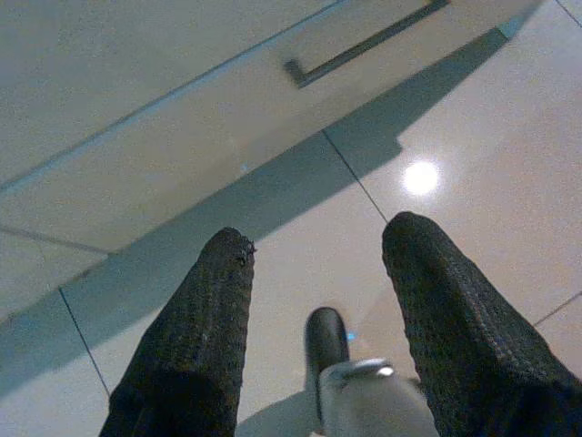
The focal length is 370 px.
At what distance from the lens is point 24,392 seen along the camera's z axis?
2.037ft

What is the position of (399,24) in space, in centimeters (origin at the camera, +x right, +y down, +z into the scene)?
(12.7, -23.3, 44.4)

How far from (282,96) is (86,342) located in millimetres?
531

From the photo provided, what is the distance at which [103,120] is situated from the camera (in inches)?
11.87

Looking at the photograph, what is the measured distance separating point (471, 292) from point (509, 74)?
2.756 feet

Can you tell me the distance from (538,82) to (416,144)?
0.288 m

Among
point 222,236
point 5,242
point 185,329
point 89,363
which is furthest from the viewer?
point 89,363

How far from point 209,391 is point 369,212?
2.104ft

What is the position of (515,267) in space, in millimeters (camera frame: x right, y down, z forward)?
(390, 87, 650)

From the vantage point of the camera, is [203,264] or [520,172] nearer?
[203,264]

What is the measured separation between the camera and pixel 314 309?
2.117 feet

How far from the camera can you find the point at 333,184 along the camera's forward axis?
69.6 cm

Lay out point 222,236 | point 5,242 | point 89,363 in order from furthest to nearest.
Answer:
point 89,363 → point 5,242 → point 222,236

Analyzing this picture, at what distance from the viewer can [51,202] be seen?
360 mm

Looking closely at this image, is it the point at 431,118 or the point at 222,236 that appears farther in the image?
the point at 431,118

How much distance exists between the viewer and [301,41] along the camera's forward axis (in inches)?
14.48

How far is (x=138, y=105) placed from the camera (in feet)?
1.022

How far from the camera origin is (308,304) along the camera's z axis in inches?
25.48

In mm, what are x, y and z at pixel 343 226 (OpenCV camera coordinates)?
(90, 16, 678)

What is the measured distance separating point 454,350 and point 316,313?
1.937 ft

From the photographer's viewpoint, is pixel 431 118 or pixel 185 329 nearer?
pixel 185 329

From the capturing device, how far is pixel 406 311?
89 mm

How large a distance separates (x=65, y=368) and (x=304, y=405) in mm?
408
